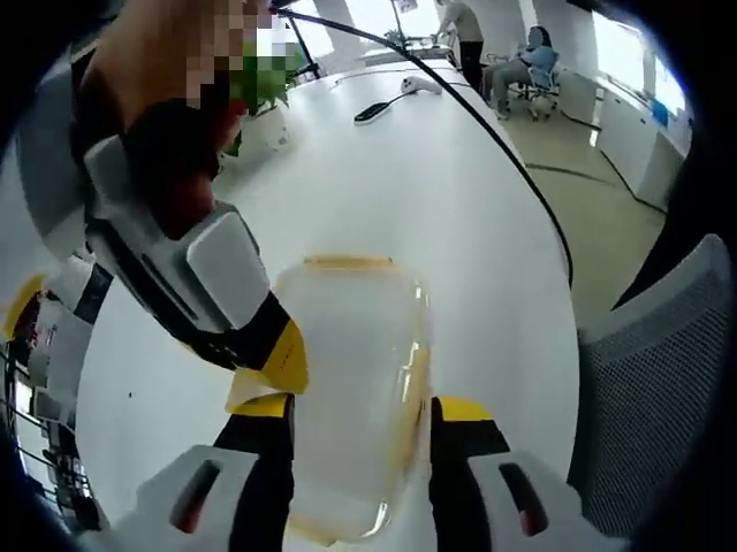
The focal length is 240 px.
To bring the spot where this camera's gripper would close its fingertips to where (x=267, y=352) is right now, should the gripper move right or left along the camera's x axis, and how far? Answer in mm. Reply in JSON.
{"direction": "left", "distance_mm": 32}

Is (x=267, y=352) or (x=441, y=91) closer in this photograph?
(x=267, y=352)

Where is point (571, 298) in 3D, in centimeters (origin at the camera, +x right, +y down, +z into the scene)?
(19.9, 1.3, 17.1)

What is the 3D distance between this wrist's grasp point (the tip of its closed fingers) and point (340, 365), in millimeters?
81

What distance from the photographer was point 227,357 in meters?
0.070

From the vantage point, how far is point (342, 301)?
0.766 feet

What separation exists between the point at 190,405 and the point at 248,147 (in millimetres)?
508

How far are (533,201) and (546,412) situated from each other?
0.785ft

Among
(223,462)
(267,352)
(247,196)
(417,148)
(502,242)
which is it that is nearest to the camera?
(223,462)

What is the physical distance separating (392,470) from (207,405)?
20.7 cm

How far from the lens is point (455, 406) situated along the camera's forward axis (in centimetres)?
9.1

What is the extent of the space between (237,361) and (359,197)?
28.0 centimetres

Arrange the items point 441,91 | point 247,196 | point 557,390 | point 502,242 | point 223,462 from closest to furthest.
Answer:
1. point 223,462
2. point 557,390
3. point 502,242
4. point 247,196
5. point 441,91

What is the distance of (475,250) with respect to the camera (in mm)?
225

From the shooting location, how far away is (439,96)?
0.490 meters

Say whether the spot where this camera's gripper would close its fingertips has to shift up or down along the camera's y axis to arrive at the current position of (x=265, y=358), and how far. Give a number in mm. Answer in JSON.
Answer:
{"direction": "up", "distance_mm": 25}

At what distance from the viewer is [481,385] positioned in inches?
6.39

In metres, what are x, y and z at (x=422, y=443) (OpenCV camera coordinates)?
(0.043, 0.119, 0.151)

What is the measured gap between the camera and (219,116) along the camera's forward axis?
49mm

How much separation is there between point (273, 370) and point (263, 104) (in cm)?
55.3

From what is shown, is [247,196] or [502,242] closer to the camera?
[502,242]

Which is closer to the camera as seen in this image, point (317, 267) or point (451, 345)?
point (451, 345)

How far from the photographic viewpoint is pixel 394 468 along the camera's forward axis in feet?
0.476

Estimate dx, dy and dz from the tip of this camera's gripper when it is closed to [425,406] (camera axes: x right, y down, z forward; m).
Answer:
(0.049, 0.043, 0.042)

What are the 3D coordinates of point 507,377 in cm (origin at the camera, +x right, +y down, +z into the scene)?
(11.3, 7.4, 15.9)

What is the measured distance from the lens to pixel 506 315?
0.184m

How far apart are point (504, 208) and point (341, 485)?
325 mm
